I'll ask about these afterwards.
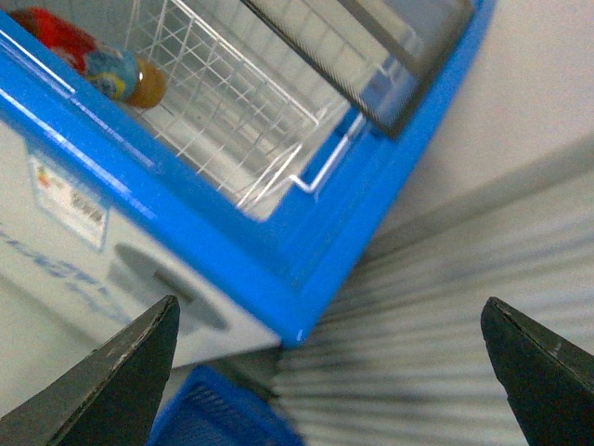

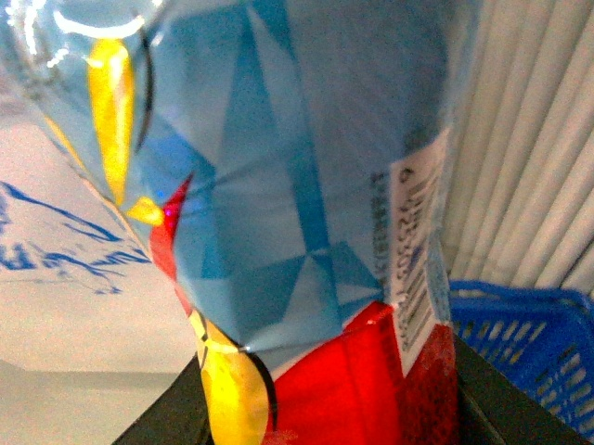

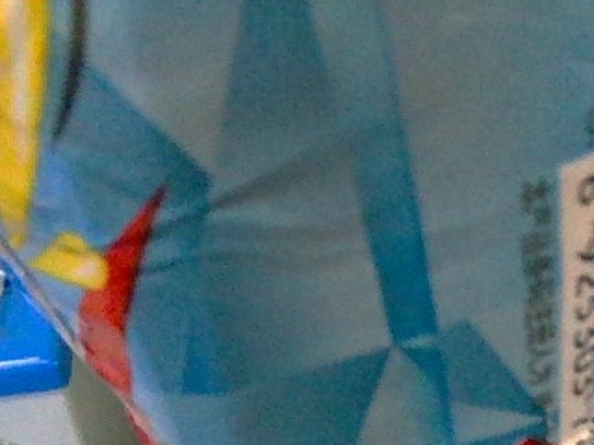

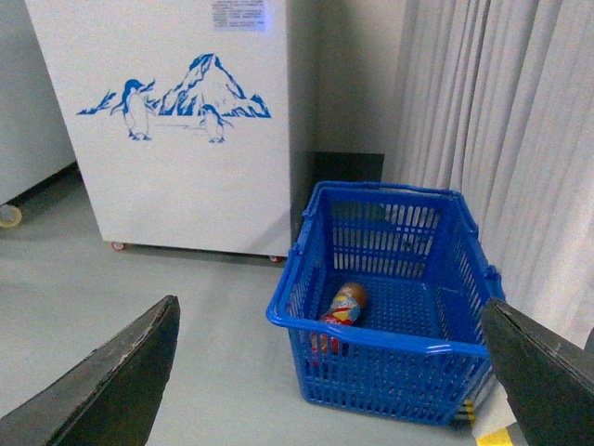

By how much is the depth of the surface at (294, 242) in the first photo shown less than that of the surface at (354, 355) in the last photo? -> 26.8 cm
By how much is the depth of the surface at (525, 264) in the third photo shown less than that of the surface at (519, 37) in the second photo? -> 28.1 cm
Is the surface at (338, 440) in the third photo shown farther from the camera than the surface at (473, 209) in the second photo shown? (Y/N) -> N
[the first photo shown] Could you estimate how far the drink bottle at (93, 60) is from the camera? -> 35.7 cm
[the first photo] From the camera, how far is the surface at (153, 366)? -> 8.5 cm
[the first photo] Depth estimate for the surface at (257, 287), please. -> 23.5 cm
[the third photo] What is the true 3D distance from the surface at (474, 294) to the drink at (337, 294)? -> 1.1 cm
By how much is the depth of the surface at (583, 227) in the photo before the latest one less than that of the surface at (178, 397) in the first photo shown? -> 53.2 cm
